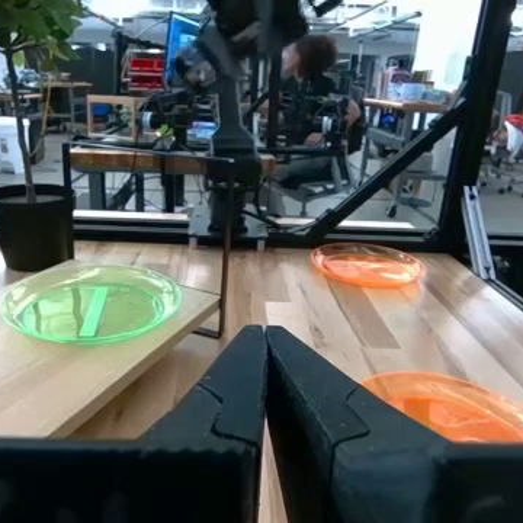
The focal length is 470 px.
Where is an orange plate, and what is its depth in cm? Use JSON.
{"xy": [359, 263], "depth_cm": 69.6}
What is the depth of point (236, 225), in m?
0.754
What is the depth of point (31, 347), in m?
0.375
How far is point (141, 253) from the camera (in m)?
0.719
